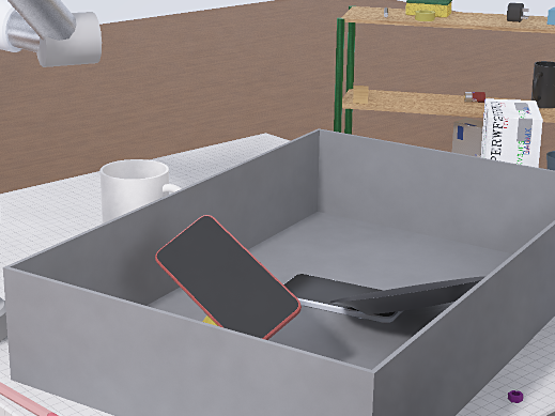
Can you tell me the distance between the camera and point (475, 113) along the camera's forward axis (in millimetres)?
2941

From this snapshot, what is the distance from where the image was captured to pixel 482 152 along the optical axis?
1.586 m

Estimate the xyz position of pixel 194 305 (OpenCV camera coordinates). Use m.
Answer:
(-0.094, 0.110, 1.358)

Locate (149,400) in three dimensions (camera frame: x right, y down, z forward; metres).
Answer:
(-0.117, 0.175, 1.093)

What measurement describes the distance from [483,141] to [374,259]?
0.227 meters

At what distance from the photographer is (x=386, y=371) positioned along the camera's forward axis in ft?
3.185

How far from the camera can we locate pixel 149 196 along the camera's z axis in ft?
4.880

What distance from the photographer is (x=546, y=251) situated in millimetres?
1279

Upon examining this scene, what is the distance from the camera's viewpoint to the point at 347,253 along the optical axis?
151.3 centimetres

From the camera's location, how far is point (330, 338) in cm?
128.0

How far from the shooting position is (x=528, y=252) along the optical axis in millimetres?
1227

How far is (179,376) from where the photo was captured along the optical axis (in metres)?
1.065

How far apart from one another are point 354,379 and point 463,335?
0.184m

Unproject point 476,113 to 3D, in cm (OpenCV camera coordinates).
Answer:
(48.7, -23.0, 294.0)

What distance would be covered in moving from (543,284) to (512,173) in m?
0.236
